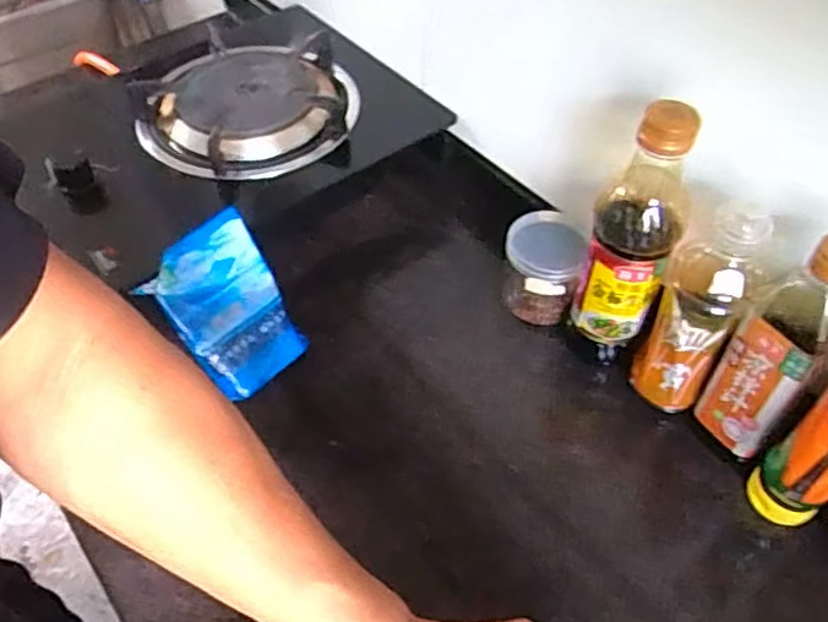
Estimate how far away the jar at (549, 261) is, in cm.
73.2
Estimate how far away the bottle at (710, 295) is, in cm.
59.8
